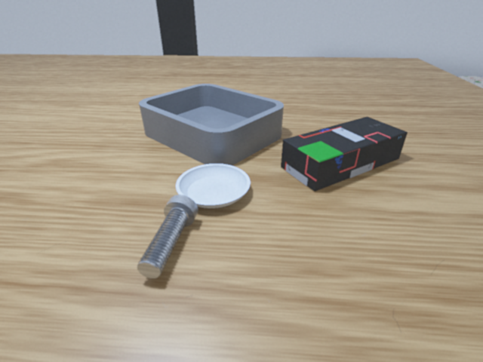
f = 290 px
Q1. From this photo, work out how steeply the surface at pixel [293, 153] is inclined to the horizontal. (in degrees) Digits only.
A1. 90

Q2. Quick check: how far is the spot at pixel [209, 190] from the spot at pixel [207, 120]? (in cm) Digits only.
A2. 15.9

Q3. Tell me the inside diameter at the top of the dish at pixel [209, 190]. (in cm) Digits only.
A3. 6.1

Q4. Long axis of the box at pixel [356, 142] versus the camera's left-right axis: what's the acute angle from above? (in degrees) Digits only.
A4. 30

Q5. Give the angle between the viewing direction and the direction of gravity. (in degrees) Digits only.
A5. 57

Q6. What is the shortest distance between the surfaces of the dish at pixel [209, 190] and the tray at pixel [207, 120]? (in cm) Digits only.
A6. 1.2

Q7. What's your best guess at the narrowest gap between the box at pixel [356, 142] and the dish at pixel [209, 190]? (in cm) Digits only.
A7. 4.7

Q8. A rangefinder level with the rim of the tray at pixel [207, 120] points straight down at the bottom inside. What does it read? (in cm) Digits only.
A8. 3.1

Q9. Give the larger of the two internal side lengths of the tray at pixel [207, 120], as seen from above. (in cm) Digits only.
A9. 13.7

